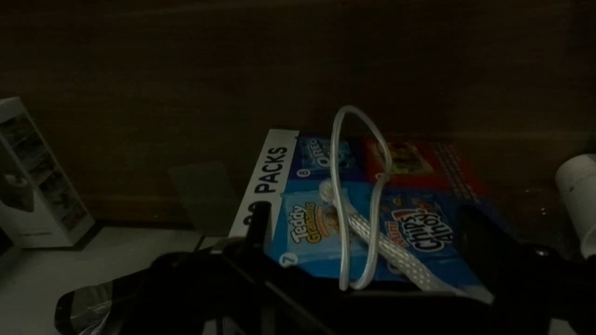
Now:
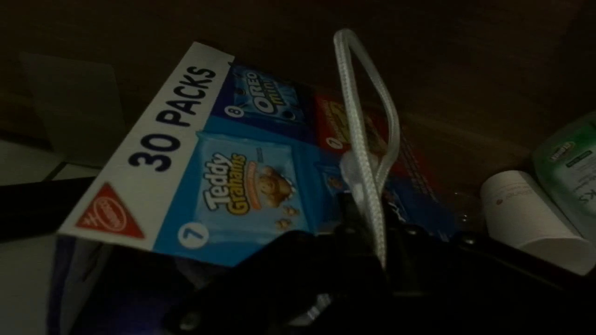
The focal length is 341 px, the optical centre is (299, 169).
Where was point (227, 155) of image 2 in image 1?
[302, 205]
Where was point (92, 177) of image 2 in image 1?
[223, 242]
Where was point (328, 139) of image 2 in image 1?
[376, 175]
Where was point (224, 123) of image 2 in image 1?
[297, 183]
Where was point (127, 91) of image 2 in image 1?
[234, 175]
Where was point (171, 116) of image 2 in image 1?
[263, 187]
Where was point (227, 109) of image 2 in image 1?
[298, 172]
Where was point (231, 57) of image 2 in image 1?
[296, 132]
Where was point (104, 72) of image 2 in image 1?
[217, 166]
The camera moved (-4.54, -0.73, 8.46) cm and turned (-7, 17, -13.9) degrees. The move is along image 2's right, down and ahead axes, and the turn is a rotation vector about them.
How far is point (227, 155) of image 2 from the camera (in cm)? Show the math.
Same point in image 1: (302, 205)
Lens distortion: small
Without the rotation = (302, 205) rotated by (7, -17, 13.9) degrees = (195, 151)
Shift in x = 195 - 227 = -32 px
Pixels from centre = 195 - 299 = -104 px
Depth = (focal length × move right - pixels from centre × move ahead) / shift = (341 × (-4.54) - (-104) × 8.46) / (-32) = (-1548.14 - (-879.84)) / (-32) = -668.3 / (-32) = 20.9 cm
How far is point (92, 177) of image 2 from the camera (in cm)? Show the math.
Same point in image 1: (223, 242)
Lens distortion: small
Without the rotation = (223, 242) rotated by (7, -17, 13.9) degrees = (96, 170)
Shift in y = 170 - 177 = -7 px, too small to triangulate
Depth by eye ≈ 37.6 cm
